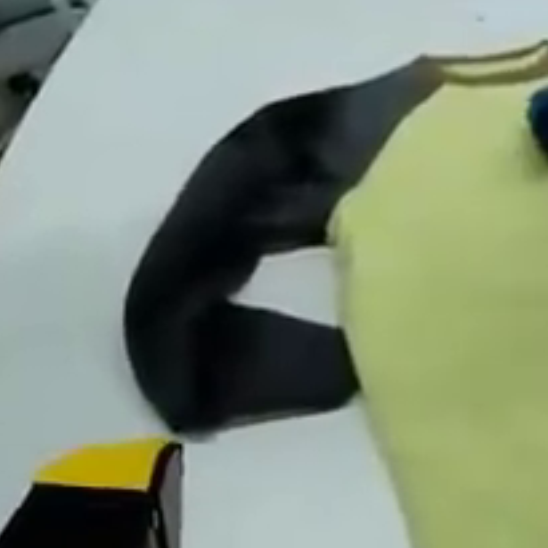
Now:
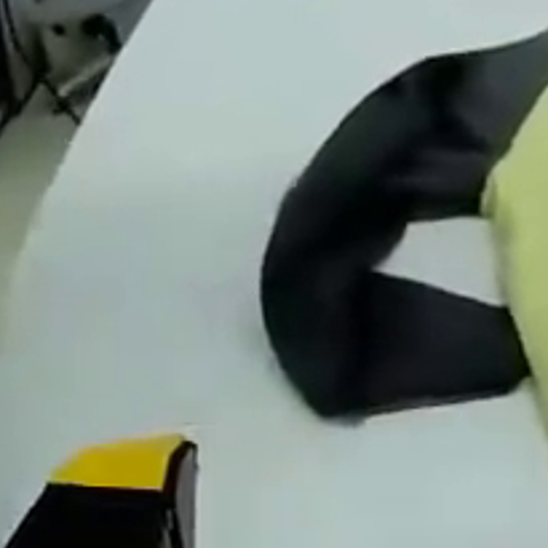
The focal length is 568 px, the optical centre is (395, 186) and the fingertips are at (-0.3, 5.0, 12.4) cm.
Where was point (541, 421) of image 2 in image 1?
[372, 432]
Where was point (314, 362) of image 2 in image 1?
[171, 388]
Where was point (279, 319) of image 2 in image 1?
[141, 351]
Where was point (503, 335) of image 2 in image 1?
[338, 353]
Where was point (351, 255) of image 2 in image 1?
[206, 289]
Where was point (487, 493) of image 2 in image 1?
[331, 502]
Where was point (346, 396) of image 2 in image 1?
[199, 417]
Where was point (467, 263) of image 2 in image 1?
[311, 290]
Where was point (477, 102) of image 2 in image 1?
[333, 138]
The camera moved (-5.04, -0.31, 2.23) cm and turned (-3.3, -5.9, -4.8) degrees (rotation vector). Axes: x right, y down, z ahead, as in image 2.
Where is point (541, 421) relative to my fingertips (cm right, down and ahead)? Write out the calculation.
Same point in image 1: (372, 432)
Lens distortion: too large to triangulate
Depth by eye ≈ 20.2 cm
Right of the camera ≈ 5.7 cm
Down from the camera ≈ 9.1 cm
From the fingertips = (right, down, depth) - fingertips = (5.7, 9.1, 20.2) - (-0.3, 5.0, 12.4) = (6.0, 4.1, 7.8) cm
Between the fingers? no
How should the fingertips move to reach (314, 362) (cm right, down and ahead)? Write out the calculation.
Same point in image 1: (171, 388)
Lens distortion: too large to triangulate
Depth by eye ≈ 21.7 cm
Right of the camera ≈ -3.2 cm
Down from the camera ≈ 7.0 cm
From the fingertips = (right, down, depth) - fingertips = (-3.2, 7.0, 21.7) - (-0.3, 5.0, 12.4) = (-2.9, 2.0, 9.3) cm
Between the fingers? no
